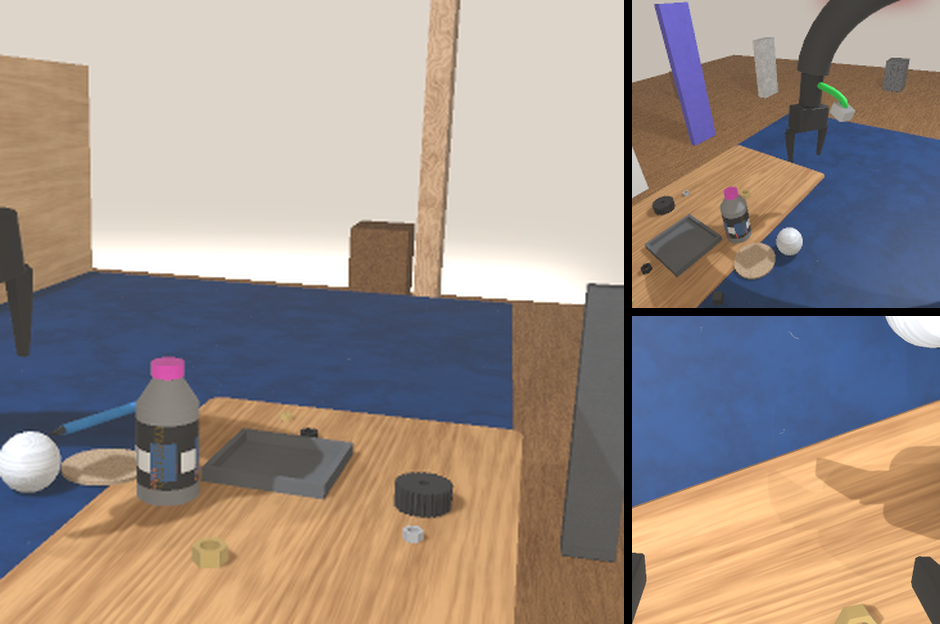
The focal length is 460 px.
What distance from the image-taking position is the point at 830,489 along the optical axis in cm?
30.9

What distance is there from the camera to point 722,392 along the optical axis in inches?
10.71

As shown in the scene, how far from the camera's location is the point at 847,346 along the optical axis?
11.10 inches

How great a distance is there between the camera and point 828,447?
0.977ft

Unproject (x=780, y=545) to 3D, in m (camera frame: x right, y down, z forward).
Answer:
(-0.004, 0.051, 0.314)

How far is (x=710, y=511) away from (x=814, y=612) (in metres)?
0.11

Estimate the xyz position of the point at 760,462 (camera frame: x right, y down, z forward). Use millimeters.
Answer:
(-16, -5, 292)

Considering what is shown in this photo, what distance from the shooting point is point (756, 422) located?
0.28m

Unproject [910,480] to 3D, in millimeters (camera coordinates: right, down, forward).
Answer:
(83, 7, 321)

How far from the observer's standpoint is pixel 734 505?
0.969 feet

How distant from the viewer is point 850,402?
29.4cm

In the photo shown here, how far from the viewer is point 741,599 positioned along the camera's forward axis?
0.32m

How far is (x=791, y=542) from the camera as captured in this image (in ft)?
1.03
